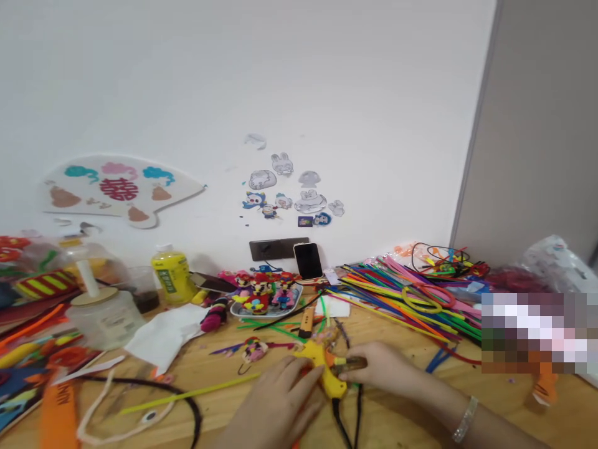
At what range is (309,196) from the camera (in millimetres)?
575

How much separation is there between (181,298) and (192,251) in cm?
15.8

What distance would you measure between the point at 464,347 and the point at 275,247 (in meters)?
0.524

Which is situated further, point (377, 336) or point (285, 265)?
point (285, 265)

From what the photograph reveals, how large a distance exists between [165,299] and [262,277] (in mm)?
310

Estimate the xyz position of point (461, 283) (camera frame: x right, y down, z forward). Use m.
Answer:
(0.420, 0.206, 0.440)

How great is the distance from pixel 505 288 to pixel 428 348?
0.290 m

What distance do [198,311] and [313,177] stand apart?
1.678 feet

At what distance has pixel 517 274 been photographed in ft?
1.204

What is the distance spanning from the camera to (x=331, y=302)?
47.8cm

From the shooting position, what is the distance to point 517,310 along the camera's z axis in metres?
0.317

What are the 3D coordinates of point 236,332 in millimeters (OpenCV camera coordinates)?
(-122, 293, 451)

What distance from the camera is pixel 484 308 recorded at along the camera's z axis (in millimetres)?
370

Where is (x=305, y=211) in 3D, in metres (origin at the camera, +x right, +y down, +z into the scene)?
(0.024, -0.050, 0.592)

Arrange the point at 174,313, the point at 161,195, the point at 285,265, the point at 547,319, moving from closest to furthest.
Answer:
the point at 547,319
the point at 174,313
the point at 161,195
the point at 285,265

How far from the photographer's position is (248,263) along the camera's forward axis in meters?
0.658

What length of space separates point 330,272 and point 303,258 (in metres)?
0.106

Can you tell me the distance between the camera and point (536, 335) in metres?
0.291

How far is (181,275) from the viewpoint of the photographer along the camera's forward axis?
57.2cm

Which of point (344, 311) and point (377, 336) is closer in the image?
point (377, 336)

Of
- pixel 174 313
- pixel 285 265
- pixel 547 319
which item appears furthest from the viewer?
pixel 285 265

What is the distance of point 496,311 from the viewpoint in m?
0.350
